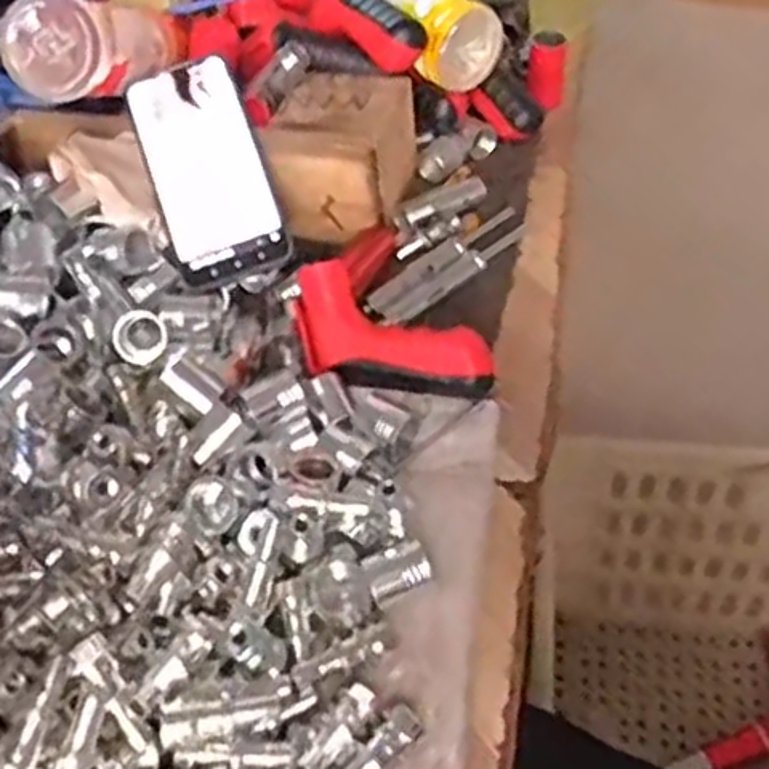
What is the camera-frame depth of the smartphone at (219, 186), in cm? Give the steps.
Opposite edges: (169, 68), (242, 279)
Actual size parallel to the image plane ≈ 14.8 cm
Size in pixels = sqrt((242 - 169)^2 + (279 - 68)^2) = 223 px
Focal length ≈ 940 px
Distance from the camera = focal length * actual size / size in pixels = 940 * 14.8 / 223 = 62.4 cm
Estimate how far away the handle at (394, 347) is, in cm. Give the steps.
Opposite edges: (296, 284), (492, 386)
Actual size parallel to the image plane ≈ 13.6 cm
Size in pixels = sqrt((492 - 296)^2 + (386 - 284)^2) = 221 px
Distance from the camera = focal length * actual size / size in pixels = 940 * 13.6 / 221 = 57.8 cm
